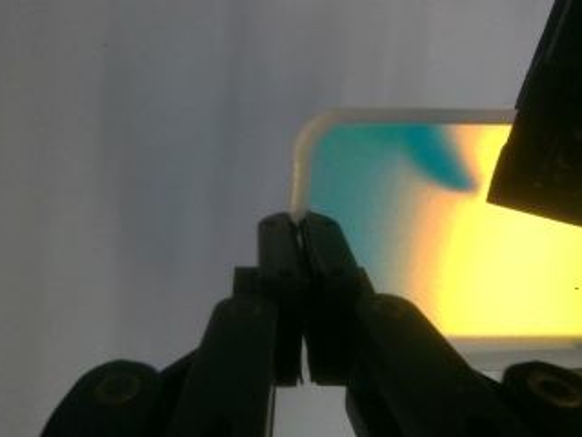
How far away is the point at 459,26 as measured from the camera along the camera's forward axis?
11.05 inches

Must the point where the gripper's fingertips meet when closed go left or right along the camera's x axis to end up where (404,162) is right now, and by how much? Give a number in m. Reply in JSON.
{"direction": "right", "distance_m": 0.030}

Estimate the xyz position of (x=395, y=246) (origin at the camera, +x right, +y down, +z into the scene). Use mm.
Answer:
(30, 8, 116)

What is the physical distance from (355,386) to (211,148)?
141mm

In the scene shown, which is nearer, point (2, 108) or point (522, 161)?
point (522, 161)

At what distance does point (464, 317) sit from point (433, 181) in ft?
0.163

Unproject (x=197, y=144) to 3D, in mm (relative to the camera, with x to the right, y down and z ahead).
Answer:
(-44, -34, 181)

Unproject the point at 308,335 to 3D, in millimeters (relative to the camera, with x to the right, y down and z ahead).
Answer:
(3, 23, 78)

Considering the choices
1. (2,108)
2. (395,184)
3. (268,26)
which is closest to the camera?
(395,184)

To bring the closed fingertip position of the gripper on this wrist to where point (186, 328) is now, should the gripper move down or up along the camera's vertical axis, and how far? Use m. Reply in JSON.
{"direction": "down", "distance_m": 0.046}

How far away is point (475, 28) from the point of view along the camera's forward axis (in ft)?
0.957

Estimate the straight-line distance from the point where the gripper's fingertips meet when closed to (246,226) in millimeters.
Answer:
94

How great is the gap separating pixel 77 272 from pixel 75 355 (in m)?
0.038

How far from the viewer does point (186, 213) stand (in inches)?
7.23

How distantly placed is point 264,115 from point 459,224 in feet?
0.382

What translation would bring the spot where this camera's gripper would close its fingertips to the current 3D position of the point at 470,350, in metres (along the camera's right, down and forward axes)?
(0.060, 0.035, 0.023)

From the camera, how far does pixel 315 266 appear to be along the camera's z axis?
0.258 feet

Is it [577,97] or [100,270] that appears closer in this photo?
[577,97]

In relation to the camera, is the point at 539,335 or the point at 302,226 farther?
the point at 539,335

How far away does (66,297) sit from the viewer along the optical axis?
158 millimetres

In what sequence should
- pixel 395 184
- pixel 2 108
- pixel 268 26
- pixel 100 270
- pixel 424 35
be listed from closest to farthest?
pixel 395 184 < pixel 2 108 < pixel 100 270 < pixel 268 26 < pixel 424 35

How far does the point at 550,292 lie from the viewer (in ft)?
0.434

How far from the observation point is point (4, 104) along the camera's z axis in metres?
0.135

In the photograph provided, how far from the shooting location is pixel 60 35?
143 millimetres

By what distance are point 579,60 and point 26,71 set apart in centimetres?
16.4

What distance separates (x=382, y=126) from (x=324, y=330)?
53mm

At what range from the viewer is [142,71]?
16.3cm
